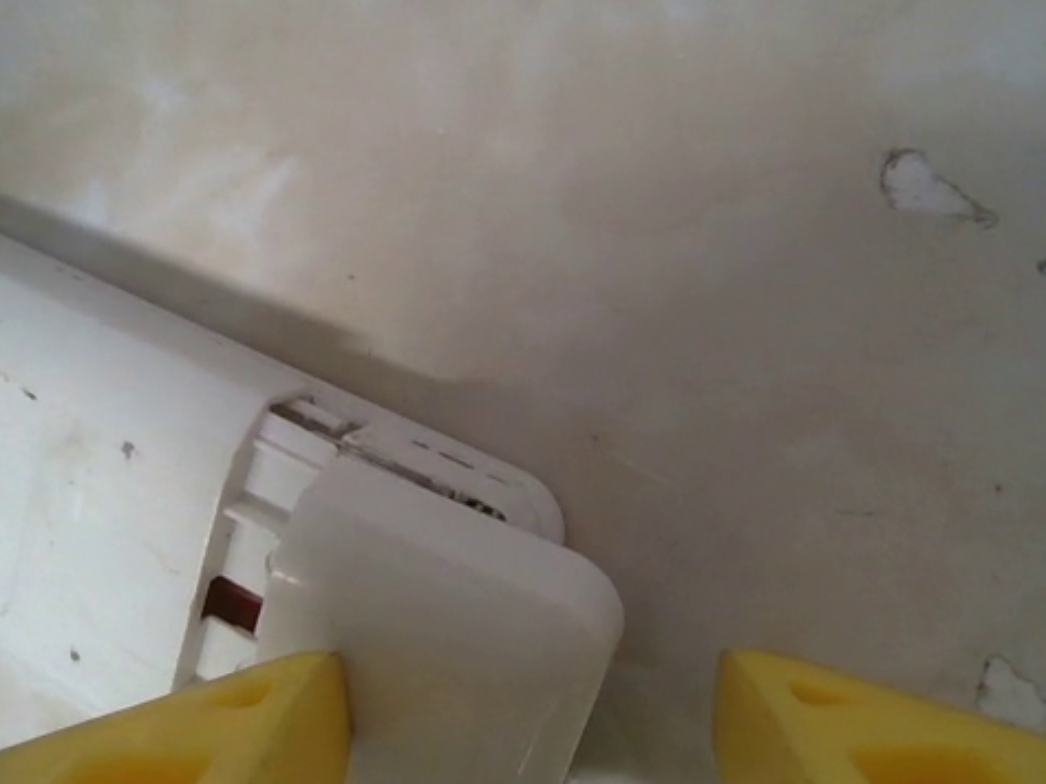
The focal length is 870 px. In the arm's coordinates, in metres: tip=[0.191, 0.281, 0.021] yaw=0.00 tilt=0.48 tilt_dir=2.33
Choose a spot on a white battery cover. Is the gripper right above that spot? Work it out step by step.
White battery cover: at (451, 665)
Spot straight below the gripper: (533, 693)
Gap right in the picture ~ -0.006 m
Gap up in the picture ~ 0.006 m
Picture right, in the arm's axes = (cos(yaw), sin(yaw)) = (cos(0.00), sin(0.00)) = (1.000, 0.000)
Picture up, in the arm's axes = (-sin(yaw), cos(yaw)) = (0.000, 1.000)
Move = gap right * picture right + gap up * picture up = -0.006 * (1.000, 0.000) + 0.006 * (0.000, 1.000) = (-0.006, 0.006) m
Goal = tip + move = (0.191, 0.281) + (-0.006, 0.006) = (0.185, 0.287) m
Distance to move = sqrt((-0.006)**2 + 0.006**2) = 0.008 m
Lined up (within 0.02 m)? 0.008 < 0.02, so yes
